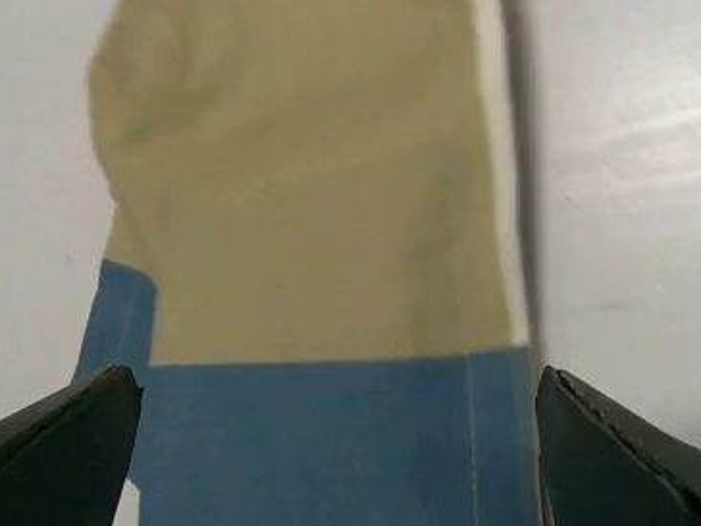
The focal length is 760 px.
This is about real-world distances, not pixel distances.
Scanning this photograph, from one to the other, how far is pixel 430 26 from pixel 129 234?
0.583ft

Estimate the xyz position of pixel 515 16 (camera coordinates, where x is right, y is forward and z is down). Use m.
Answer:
(0.051, 0.238, -0.077)

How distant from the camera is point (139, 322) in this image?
1.150 ft

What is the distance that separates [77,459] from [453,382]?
0.451ft

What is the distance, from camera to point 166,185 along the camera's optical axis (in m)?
0.324

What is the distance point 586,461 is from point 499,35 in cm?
15.2

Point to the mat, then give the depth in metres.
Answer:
(312, 178), 0.273 metres

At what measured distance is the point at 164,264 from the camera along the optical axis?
31.3 cm

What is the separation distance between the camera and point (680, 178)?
0.668ft

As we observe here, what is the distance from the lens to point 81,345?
0.400 m

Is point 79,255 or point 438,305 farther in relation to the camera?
point 79,255

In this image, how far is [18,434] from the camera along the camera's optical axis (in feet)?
0.345

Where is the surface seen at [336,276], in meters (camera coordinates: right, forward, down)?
(-0.005, 0.258, 0.005)

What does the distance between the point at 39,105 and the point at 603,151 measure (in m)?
0.338

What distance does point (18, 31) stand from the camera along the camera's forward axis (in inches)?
17.91

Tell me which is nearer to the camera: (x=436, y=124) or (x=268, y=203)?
(x=436, y=124)

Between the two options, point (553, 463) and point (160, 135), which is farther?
point (160, 135)

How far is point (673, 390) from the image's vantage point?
203mm
